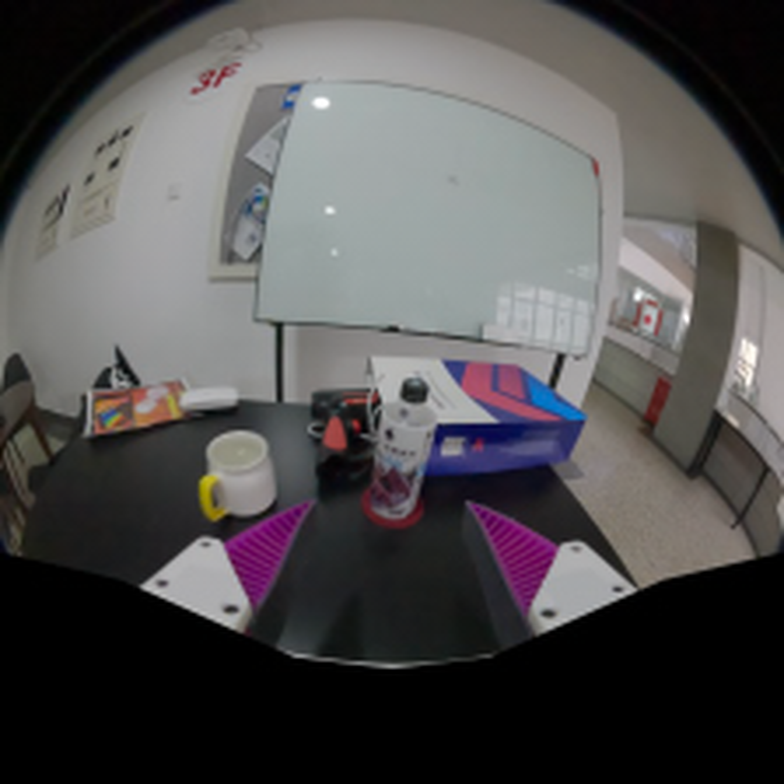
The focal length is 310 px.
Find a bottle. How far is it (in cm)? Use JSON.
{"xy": [404, 435], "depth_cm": 32.7}
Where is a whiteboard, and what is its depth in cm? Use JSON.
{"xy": [400, 208], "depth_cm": 78.5}
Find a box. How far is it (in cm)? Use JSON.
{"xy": [491, 418], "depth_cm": 49.5}
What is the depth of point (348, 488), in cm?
44.2
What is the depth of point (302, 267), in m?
0.801
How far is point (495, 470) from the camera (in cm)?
52.7
